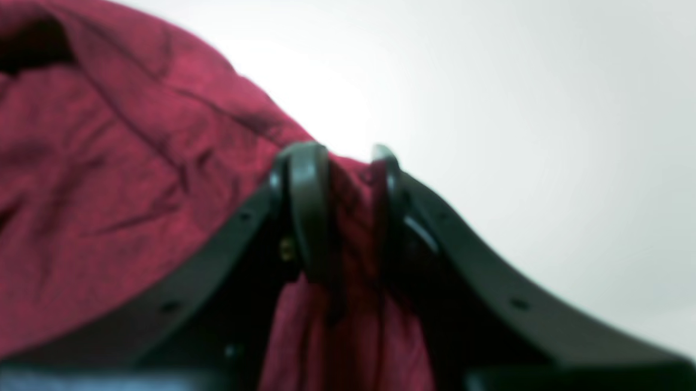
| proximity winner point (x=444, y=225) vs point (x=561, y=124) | point (x=444, y=225) |
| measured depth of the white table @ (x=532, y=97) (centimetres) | 13.6 |
